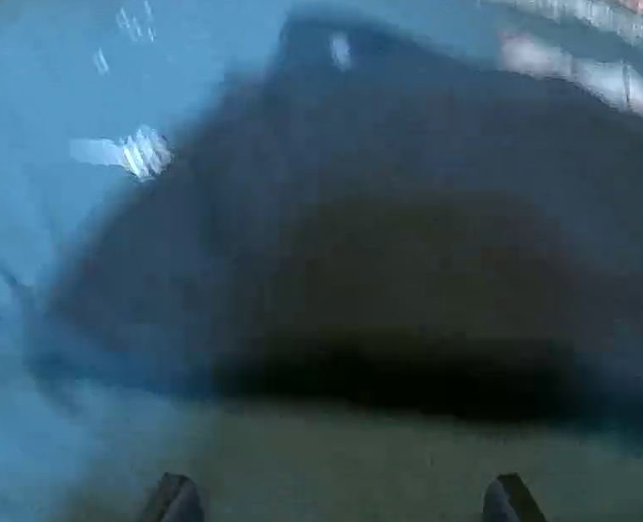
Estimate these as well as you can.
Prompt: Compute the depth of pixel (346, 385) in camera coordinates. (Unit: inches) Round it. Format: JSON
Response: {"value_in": 5}

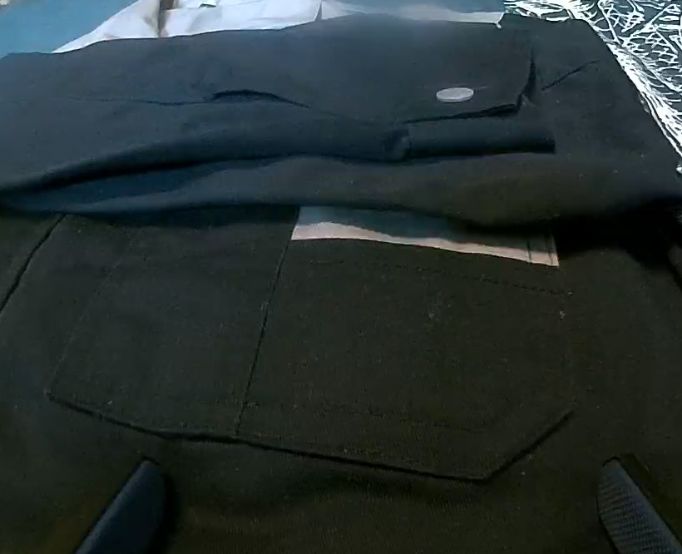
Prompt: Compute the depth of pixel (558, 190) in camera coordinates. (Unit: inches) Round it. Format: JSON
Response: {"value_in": 5}

